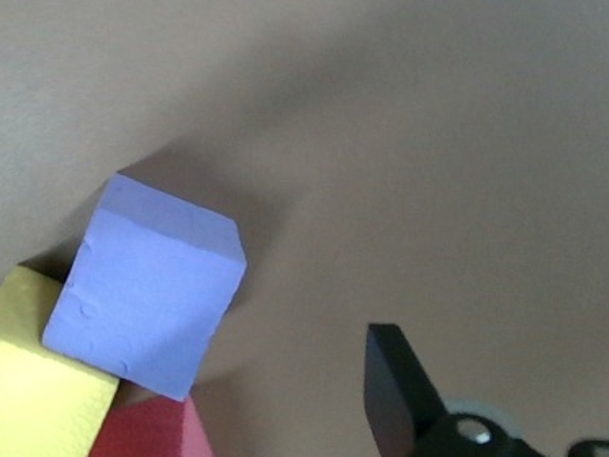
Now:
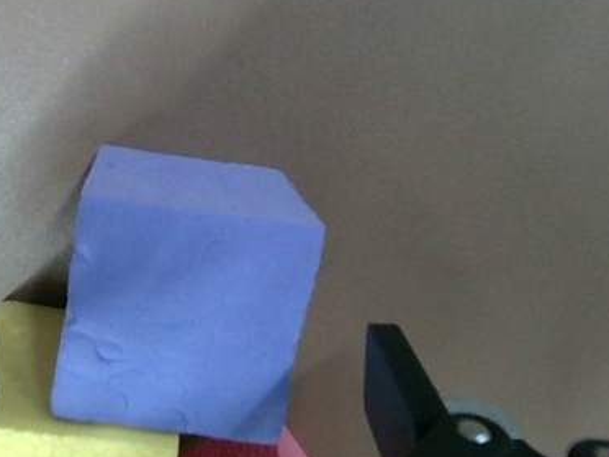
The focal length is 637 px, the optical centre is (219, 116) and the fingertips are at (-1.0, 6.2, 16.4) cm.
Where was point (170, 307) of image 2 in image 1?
[135, 291]
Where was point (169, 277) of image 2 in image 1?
[139, 272]
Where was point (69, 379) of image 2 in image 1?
[58, 323]
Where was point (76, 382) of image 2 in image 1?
[62, 326]
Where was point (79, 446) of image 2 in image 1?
[54, 367]
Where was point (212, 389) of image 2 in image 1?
[148, 352]
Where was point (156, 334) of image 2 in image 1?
[121, 307]
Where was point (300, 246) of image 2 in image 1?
[228, 273]
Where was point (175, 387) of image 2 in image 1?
[125, 345]
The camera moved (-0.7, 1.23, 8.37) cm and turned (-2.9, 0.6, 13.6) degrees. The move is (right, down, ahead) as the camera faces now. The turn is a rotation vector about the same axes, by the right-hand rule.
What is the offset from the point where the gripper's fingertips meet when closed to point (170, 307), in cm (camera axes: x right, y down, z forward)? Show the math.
Match in image 1: (135, 291)
Lens distortion: small
Corrected for the turn = (135, 291) rotated by (2.9, -0.6, -13.6) degrees = (169, 273)
Parallax in y = 273 - 307 = -34 px
Pixels from centre = 273 - 116 = 157 px
Depth = (focal length * move down - pixels from centre * move ahead) / parallax = (637 * 1.23 - 157 * 8.37) / (-34) = (783.51 - 1314.09) / (-34) = -530.58 / (-34) = 15.6 cm
Right of the camera = (x - centre x) * depth / focal length = (170 - 219) * 15.6 / 637 = -1.2 cm
Down from the camera = (y - centre y) * depth / focal length = (307 - 116) * 15.6 / 637 = 4.7 cm
Offset = (right, down, depth) - fingertips = (-1.2, 4.7, 15.6) - (-1.0, 6.2, 16.4) = (-0.2, -1.5, -0.8) cm
Is that point where the fingertips would close? maybe
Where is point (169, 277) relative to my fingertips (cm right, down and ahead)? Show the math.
Match in image 1: (139, 272)
Lens distortion: small
Corrected for the turn = (139, 272) rotated by (2.9, -0.6, -13.6) degrees = (168, 254)
Parallax in y = 254 - 277 = -23 px
Pixels from centre = 254 - 116 = 138 px
Depth = (focal length * move down - pixels from centre * move ahead) / parallax = (637 * 1.23 - 138 * 8.37) / (-23) = (783.51 - 1155.06) / (-23) = -371.55 / (-23) = 16.2 cm
Right of the camera = (x - centre x) * depth / focal length = (169 - 219) * 16.2 / 637 = -1.3 cm
Down from the camera = (y - centre y) * depth / focal length = (277 - 116) * 16.2 / 637 = 4.1 cm
Offset = (right, down, depth) - fingertips = (-1.3, 4.1, 16.2) - (-1.0, 6.2, 16.4) = (-0.3, -2.1, -0.2) cm
Is that point where the fingertips would close? no
